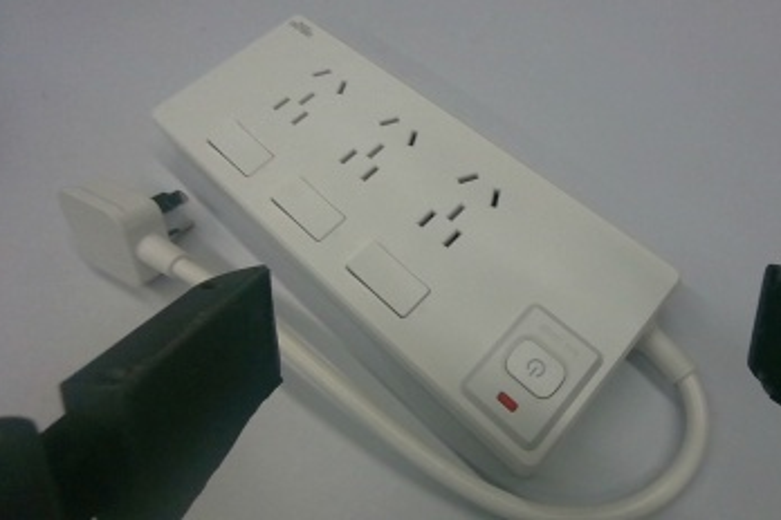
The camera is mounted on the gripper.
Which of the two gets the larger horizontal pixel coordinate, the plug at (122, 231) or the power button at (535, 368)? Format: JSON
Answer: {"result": "the power button"}
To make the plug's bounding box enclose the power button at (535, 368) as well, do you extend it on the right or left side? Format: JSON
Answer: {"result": "right"}
